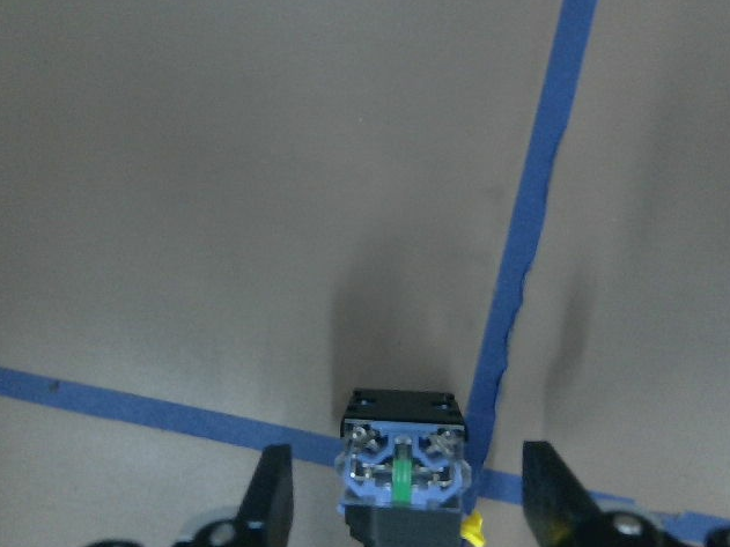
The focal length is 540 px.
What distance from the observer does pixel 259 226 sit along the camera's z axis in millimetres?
167

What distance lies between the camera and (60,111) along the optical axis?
0.547 feet

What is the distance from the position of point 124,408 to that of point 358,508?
3.33 inches

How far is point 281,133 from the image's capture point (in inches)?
6.44

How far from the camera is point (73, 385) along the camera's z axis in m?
0.18

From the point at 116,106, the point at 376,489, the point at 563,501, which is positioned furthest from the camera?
the point at 116,106

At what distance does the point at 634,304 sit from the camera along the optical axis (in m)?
0.16

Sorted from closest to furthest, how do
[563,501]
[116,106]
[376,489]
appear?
[563,501] → [376,489] → [116,106]

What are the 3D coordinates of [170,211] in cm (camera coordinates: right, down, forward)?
(-6.1, -2.0, 16.8)

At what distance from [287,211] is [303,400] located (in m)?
0.06

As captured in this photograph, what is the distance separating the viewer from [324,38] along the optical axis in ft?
0.53

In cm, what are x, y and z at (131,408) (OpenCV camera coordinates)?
(-7.6, 4.4, 17.5)

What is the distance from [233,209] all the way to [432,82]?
0.07 m

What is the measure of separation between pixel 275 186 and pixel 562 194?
8.7 centimetres

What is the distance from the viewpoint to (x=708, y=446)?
0.17 metres

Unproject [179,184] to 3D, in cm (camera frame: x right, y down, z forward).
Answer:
(-5.7, -2.8, 16.7)

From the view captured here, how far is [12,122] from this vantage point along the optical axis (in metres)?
0.17

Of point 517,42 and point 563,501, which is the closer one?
point 563,501

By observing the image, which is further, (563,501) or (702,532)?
(702,532)

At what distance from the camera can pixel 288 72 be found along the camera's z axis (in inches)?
6.36

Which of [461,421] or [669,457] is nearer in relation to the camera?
[461,421]

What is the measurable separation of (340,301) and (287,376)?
0.098 ft
